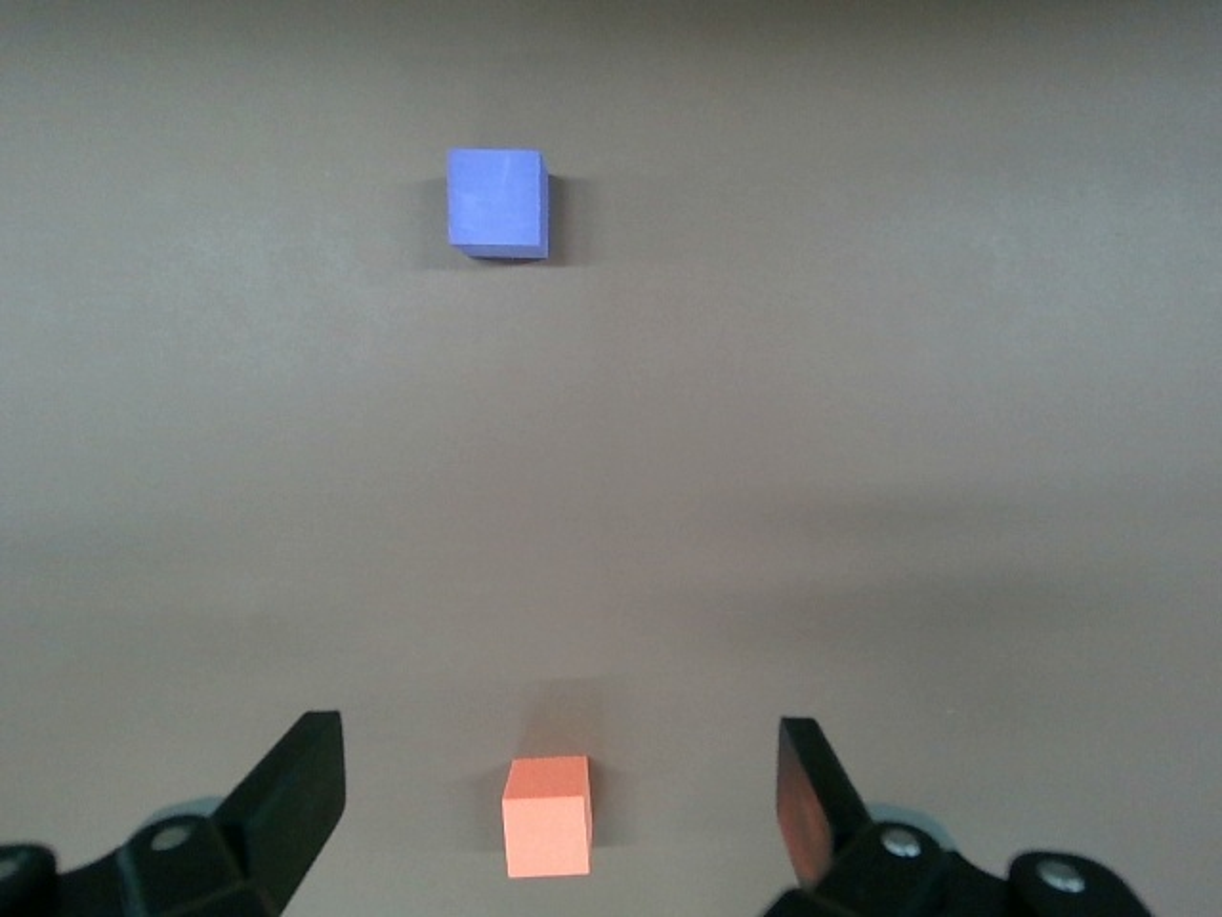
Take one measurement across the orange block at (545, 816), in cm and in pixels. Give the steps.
Actual size ≈ 6.5 cm
Edge pixels: (503, 818), (590, 815)
Size in pixels = √((590 - 503)² + (818 - 815)²) = 87 px
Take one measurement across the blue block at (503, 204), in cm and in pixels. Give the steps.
Actual size ≈ 6.3 cm
Edge pixels: (449, 204), (547, 204)
Size in pixels = 547 - 449 = 98 px
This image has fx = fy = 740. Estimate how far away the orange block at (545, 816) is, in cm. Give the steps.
Depth = focal length · actual size / size in pixels = 740 · 6.5 / 87 = 55.3 cm
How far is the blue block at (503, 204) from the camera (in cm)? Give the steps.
Depth = focal length · actual size / size in pixels = 740 · 6.3 / 98 = 47.6 cm
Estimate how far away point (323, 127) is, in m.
0.526
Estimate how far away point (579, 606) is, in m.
0.575
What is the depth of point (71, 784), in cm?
59.2
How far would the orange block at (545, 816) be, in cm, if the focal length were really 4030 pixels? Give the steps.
Depth = focal length · actual size / size in pixels = 4030 · 6.5 / 87 = 301.1 cm
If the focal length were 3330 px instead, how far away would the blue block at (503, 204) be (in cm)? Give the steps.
Depth = focal length · actual size / size in pixels = 3330 · 6.3 / 98 = 214.1 cm
